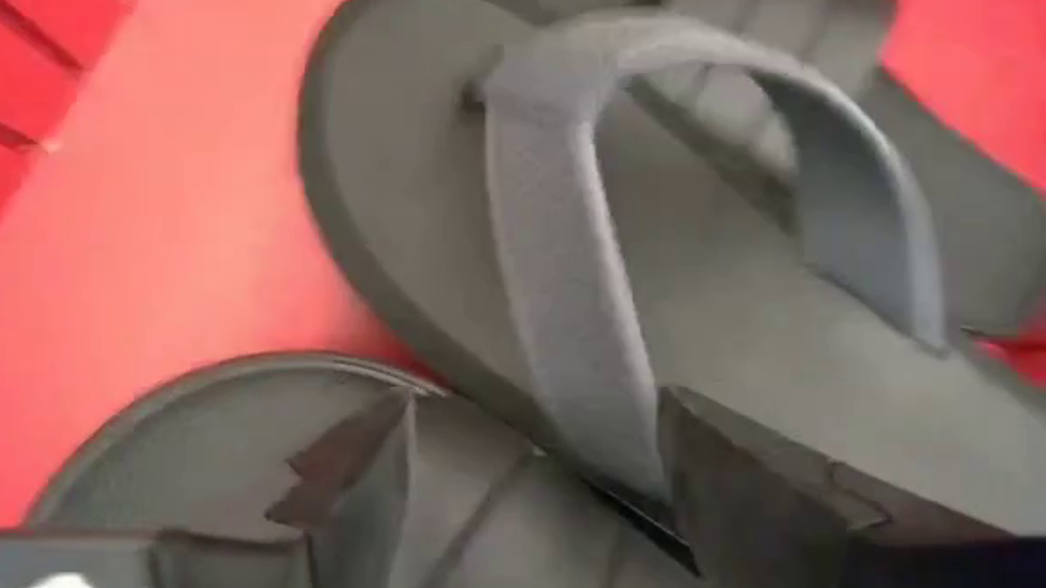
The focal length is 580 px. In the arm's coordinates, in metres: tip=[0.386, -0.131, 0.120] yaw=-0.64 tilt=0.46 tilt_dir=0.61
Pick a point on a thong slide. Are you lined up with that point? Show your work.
Thong slide: pixel (654, 255)
Where the gripper would land: (502, 398)
Gap right in the image ≈ 0.043 m
Gap up in the image ≈ 0.037 m
Image right, in the arm's axes = (cos(yaw), sin(yaw)) = (cos(-0.64), sin(-0.64)) = (0.802, -0.597)
Image up, in the arm's axes = (-sin(yaw), cos(yaw)) = (0.597, 0.802)
Move = gap right × image right + gap up × image up = 0.043 × (0.802, -0.597) + 0.037 × (0.597, 0.802) = (0.057, 0.004) m
Goal = tip + move = (0.386, -0.131) + (0.057, 0.004) = (0.443, -0.127) m
Distance to move = √(0.057² + 0.004²) = 0.057 m
Lined up (within 0.02 m)? 0.057 ≥ 0.02, so no
